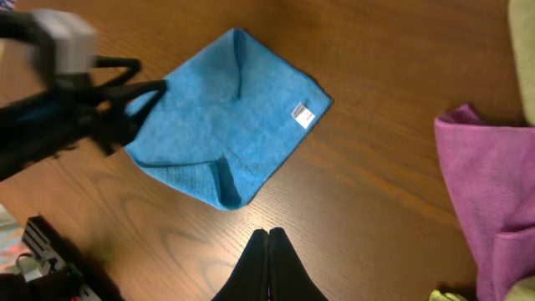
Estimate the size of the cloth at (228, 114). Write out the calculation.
Actual size ≈ 25.8 cm
Opposite edges: (171, 186), (276, 56)
Size in pixels = √((276 − 171)² + (186 − 56)²) = 167 px
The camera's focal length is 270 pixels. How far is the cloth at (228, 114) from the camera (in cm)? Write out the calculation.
Depth = focal length × actual size ÷ size in pixels = 270 × 25.8 ÷ 167 = 41.7 cm
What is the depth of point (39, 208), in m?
0.630
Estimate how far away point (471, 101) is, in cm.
28.8
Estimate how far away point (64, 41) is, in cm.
21.2
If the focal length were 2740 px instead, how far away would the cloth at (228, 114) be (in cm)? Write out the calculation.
Depth = focal length × actual size ÷ size in pixels = 2740 × 25.8 ÷ 167 = 423.3 cm
